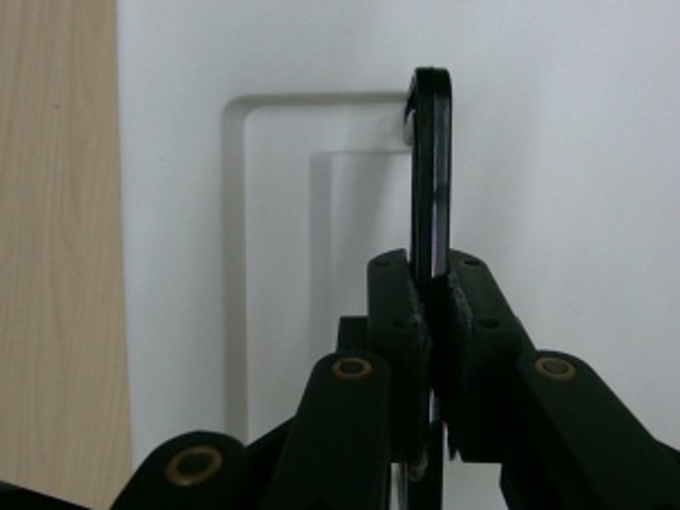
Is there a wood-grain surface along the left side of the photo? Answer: yes, there is
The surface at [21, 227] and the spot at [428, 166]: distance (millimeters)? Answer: Approx. 414 mm.
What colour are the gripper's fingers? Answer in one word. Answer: black
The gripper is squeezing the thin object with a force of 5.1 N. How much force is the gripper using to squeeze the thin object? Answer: 5.1 N
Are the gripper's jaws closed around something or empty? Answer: closed around something
